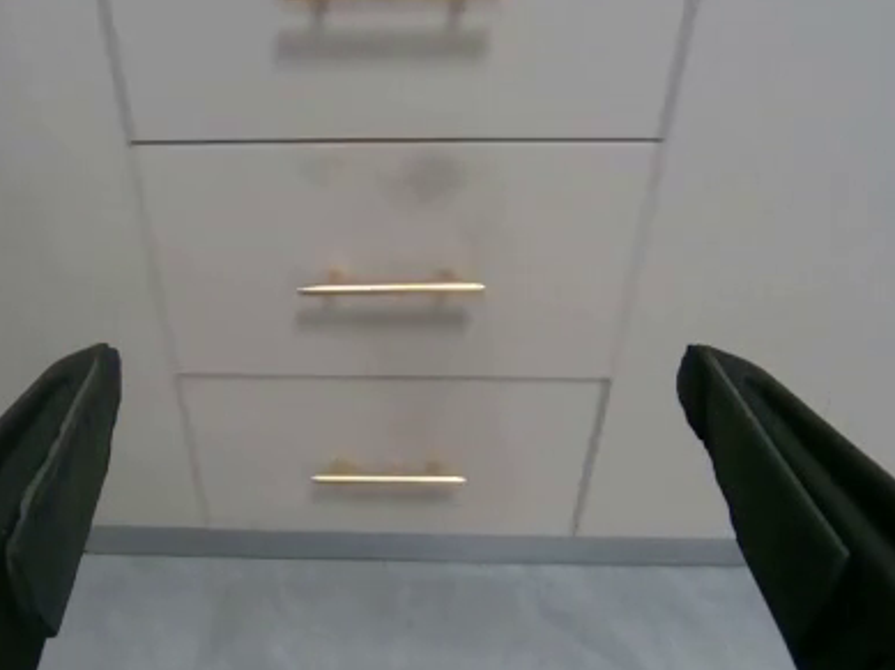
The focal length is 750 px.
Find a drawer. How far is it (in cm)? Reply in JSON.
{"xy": [532, 63], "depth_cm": 54.0}
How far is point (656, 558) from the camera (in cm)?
88.6
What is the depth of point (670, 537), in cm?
86.6
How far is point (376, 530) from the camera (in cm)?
87.2
